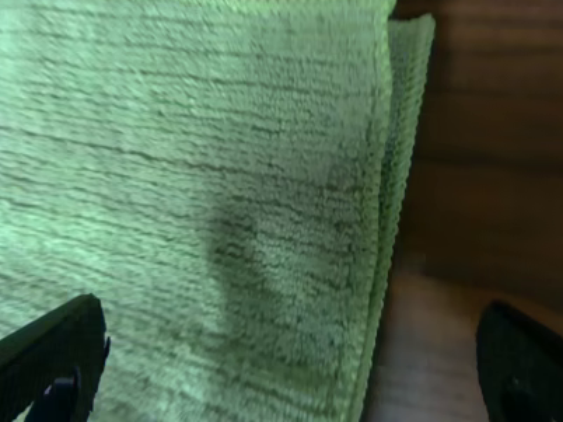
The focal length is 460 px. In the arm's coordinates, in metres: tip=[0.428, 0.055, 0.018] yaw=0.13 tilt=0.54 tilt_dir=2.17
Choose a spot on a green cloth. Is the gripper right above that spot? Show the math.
Green cloth: at (128, 142)
Going straight down, the gripper lands at: (310, 307)
Offset right in the image ~ -0.058 m
Offset up in the image ~ 0.044 m
Image right, in the arm's axes = (cos(yaw), sin(yaw)) = (cos(0.13), sin(0.13)) = (0.992, 0.130)
Image up, in the arm's axes = (-sin(yaw), cos(yaw)) = (-0.130, 0.992)
Move = offset right * image right + offset up * image up = -0.058 * (0.992, 0.130) + 0.044 * (-0.130, 0.992) = (-0.063, 0.036) m
Target = tip + move = (0.428, 0.055) + (-0.063, 0.036) = (0.365, 0.091) m
Length of the move = sqrt((-0.063)**2 + 0.036**2) = 0.073 m
Lined up (within 0.02 m)? 0.073 >= 0.02, so no
